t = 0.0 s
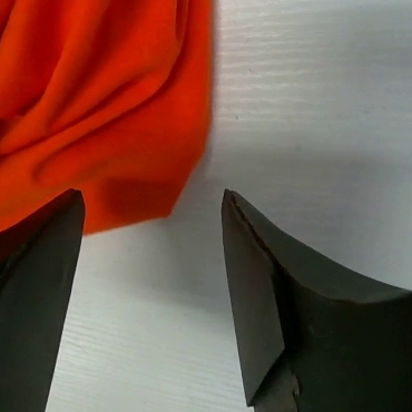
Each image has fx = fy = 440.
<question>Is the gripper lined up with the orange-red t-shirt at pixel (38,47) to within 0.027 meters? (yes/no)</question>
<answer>No</answer>
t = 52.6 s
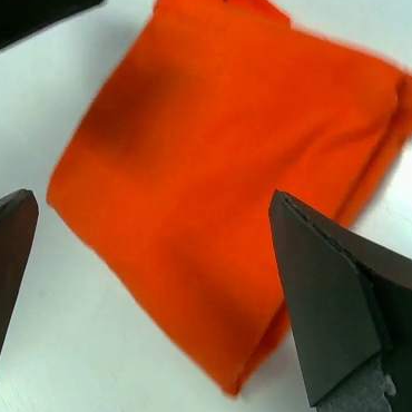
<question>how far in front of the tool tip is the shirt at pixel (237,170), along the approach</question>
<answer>0.081 meters</answer>
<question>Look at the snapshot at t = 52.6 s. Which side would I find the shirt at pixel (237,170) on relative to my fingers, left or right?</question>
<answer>Right</answer>
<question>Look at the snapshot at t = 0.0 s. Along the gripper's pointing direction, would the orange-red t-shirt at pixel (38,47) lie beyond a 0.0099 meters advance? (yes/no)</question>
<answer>Yes</answer>
